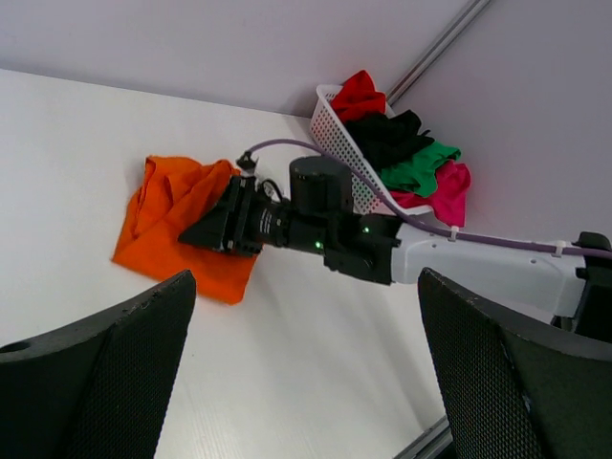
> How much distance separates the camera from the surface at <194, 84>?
Somewhere near 0.701 m.
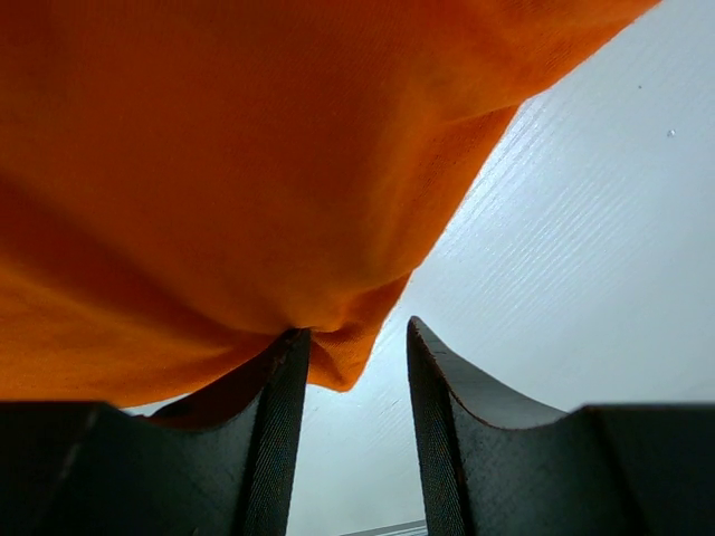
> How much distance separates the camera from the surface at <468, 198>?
Somewhere near 0.135 m.
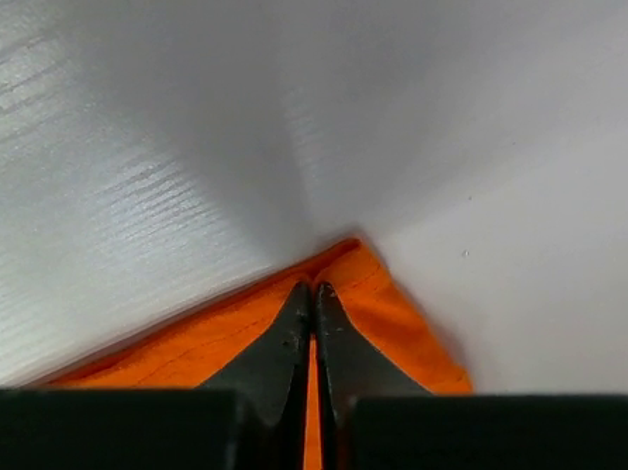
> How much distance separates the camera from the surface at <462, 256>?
Somewhere near 0.172 m.
